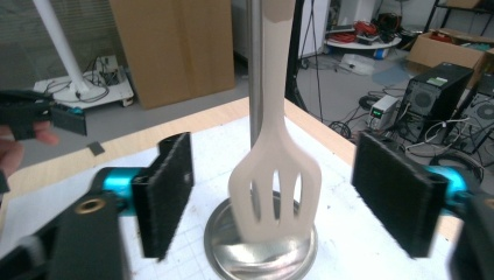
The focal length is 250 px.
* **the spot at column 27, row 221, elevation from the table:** 0 millimetres
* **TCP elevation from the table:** 228 millimetres
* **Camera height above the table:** 300 millimetres
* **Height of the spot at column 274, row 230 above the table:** 128 millimetres
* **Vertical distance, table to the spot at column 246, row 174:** 177 millimetres
